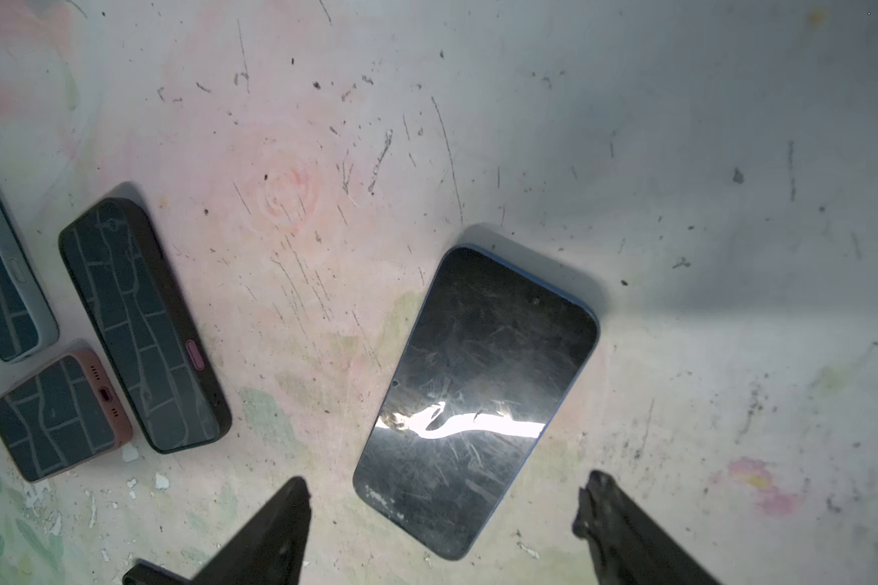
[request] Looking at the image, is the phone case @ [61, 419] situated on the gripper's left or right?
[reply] left
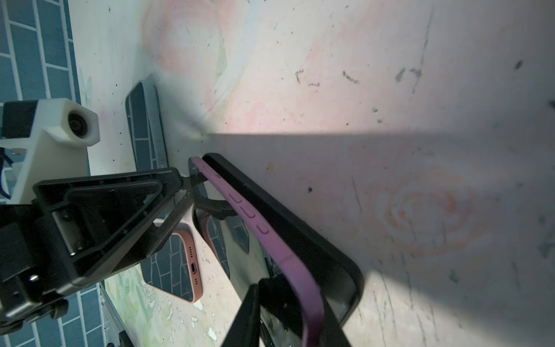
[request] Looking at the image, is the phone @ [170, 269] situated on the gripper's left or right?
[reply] left
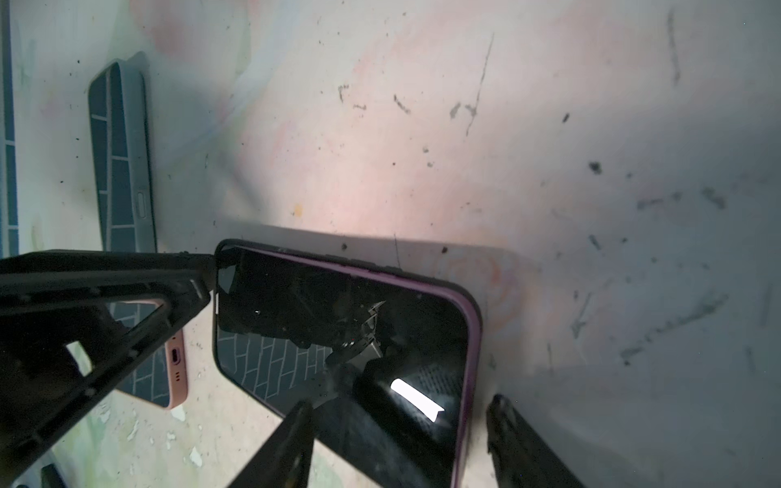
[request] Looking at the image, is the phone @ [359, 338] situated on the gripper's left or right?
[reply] left
